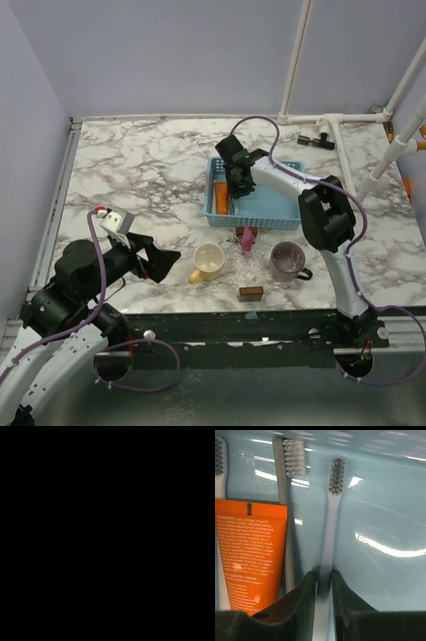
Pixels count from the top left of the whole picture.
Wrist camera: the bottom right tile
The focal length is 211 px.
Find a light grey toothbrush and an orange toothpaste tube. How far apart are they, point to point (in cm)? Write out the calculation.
Light grey toothbrush: at (330, 515), depth: about 13.1 cm
Orange toothpaste tube: at (248, 558), depth: about 12.8 cm
Offset in the image plane: about 5.7 cm
Depth offset = 13.1 - 12.8 = 0.3 cm
Distance = sqrt(offset in the image plane^2 + depth offset^2) = sqrt(5.7^2 + 0.3^2) = 5.7 cm
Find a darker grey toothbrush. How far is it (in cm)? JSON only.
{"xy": [282, 489], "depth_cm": 12.2}
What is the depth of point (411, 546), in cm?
14.1
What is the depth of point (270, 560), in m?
0.13
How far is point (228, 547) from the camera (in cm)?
12.7
